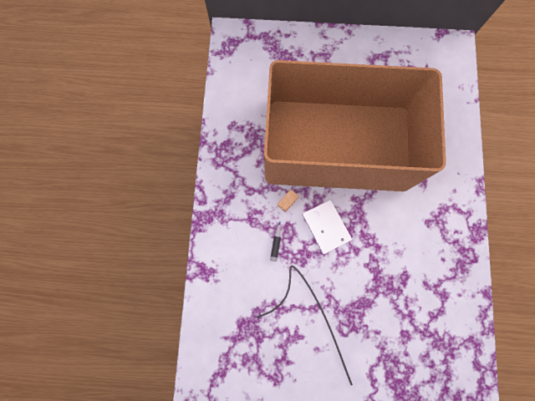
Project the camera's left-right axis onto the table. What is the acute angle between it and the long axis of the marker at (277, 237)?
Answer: around 80 degrees
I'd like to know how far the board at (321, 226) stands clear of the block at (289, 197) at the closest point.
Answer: around 0.033 meters
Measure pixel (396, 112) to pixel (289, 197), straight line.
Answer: around 0.356 meters
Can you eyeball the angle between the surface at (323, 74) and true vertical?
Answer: around 0 degrees
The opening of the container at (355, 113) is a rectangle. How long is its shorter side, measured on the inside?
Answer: around 0.211 meters
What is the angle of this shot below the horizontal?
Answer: around 78 degrees
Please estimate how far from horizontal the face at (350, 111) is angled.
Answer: around 0 degrees
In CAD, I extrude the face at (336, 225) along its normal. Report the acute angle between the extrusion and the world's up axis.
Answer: around 0 degrees
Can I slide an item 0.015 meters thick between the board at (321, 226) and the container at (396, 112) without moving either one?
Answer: yes
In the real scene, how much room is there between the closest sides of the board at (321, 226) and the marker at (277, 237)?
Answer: around 0.055 meters
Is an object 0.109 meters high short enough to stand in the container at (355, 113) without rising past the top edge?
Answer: yes
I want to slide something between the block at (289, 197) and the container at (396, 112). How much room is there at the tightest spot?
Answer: around 0.015 meters
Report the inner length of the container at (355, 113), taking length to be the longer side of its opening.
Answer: around 0.345 meters
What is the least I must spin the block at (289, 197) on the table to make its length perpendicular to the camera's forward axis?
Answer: around 47 degrees
